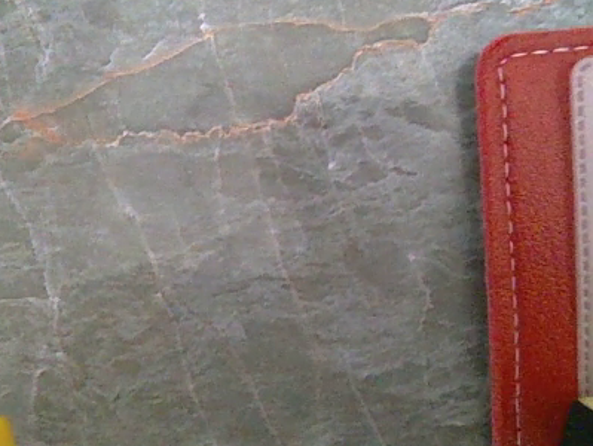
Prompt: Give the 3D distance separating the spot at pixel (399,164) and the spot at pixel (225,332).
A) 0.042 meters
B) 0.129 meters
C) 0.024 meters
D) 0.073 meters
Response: A)

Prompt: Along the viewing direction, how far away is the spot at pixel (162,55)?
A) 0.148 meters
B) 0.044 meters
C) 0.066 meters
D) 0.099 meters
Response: D)

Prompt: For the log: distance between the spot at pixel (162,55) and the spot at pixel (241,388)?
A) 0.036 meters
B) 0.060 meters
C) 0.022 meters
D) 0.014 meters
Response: B)

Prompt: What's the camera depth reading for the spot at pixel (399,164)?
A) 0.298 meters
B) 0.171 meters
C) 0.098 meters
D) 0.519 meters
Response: C)

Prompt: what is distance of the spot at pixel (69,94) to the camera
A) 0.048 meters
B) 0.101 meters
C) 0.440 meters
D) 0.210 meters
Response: B)

